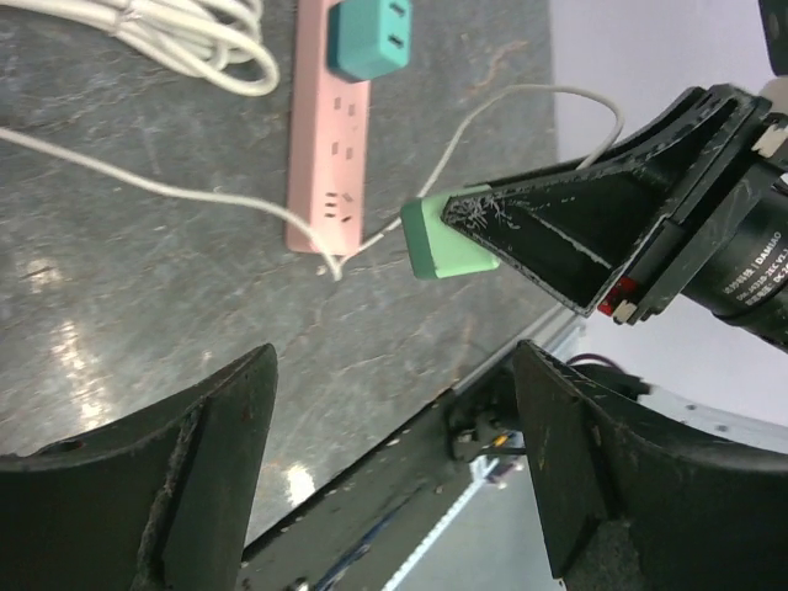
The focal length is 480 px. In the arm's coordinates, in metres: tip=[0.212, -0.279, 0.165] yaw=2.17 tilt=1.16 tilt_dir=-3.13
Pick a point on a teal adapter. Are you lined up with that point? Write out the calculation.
Teal adapter: pixel (367, 30)
Spot straight below the gripper: (157, 332)
Error right in the image ≈ 0.083 m
Error up in the image ≈ 0.165 m
Image right, in the arm's axes = (cos(yaw), sin(yaw)) = (cos(2.17), sin(2.17)) = (-0.564, 0.826)
Image up, in the arm's axes = (-sin(yaw), cos(yaw)) = (-0.826, -0.564)
Move = error right × image right + error up × image up = 0.083 × (-0.564, 0.826) + 0.165 × (-0.826, -0.564) = (-0.183, -0.025) m
New position = tip + move = (0.212, -0.279) + (-0.183, -0.025) = (0.029, -0.304) m
Length of the move = √((-0.183)² + (-0.025)²) = 0.185 m
Lined up (within 0.02 m)? 0.185 ≥ 0.02, so no
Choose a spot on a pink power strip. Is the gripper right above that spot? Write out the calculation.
Pink power strip: pixel (329, 120)
Spot straight below the gripper: (157, 332)
Error right in the image ≈ 0.089 m
Error up in the image ≈ 0.125 m
Image right, in the arm's axes = (cos(yaw), sin(yaw)) = (cos(2.17), sin(2.17)) = (-0.564, 0.826)
Image up, in the arm's axes = (-sin(yaw), cos(yaw)) = (-0.826, -0.564)
Move = error right × image right + error up × image up = 0.089 × (-0.564, 0.826) + 0.125 × (-0.826, -0.564) = (-0.153, 0.003) m
New position = tip + move = (0.212, -0.279) + (-0.153, 0.003) = (0.059, -0.276) m
Length of the move = √((-0.153)² + 0.003²) = 0.153 m
Lined up (within 0.02 m)? 0.153 ≥ 0.02, so no
